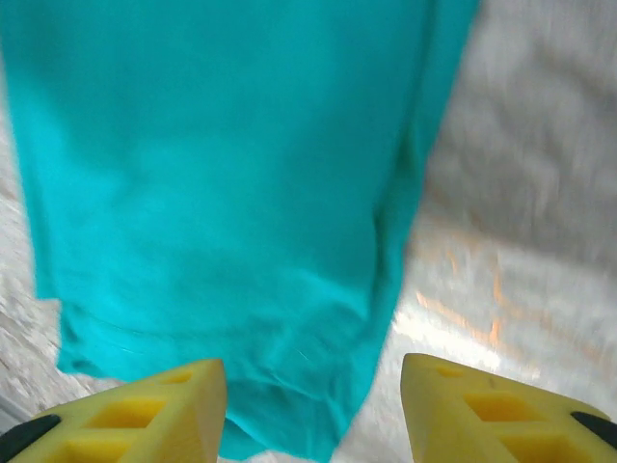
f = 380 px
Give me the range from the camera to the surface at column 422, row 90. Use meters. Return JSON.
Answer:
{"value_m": 0.126}
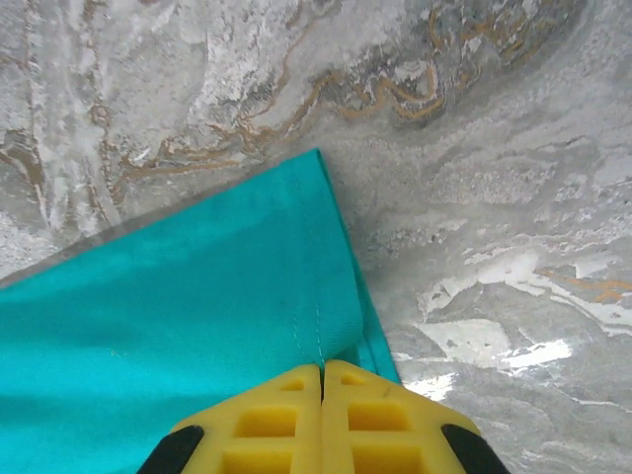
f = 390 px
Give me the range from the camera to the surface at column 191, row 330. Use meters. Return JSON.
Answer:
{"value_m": 0.174}
